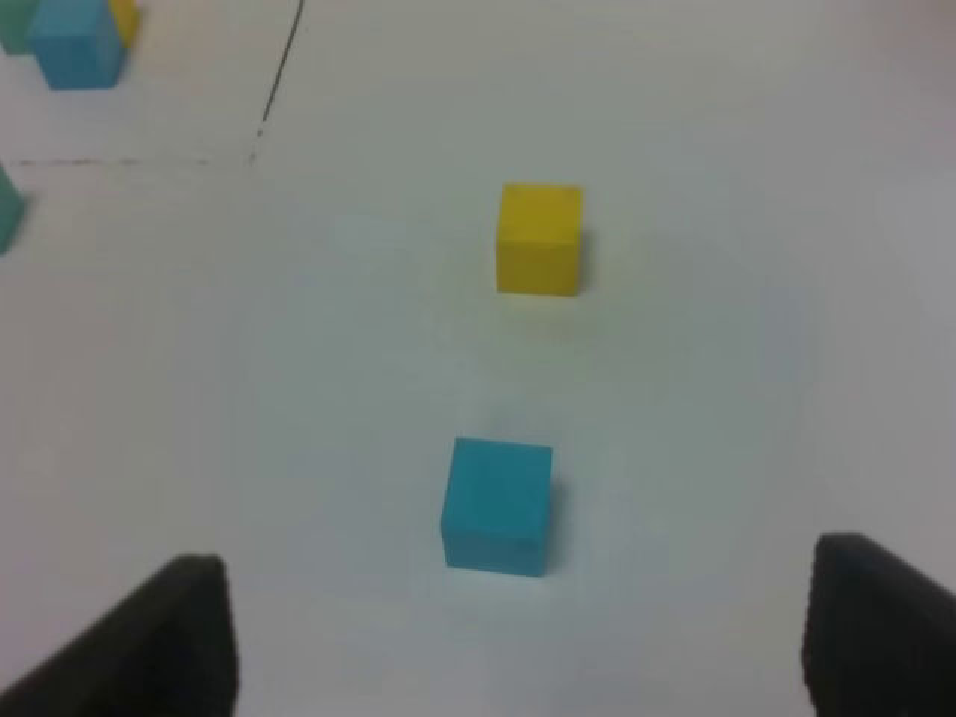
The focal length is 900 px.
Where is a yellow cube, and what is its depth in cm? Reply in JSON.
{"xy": [539, 239], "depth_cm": 42.9}
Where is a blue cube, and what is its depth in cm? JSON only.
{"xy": [498, 505], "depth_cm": 34.1}
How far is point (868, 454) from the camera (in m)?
0.395
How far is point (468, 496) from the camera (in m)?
0.344
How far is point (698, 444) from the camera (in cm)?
39.9
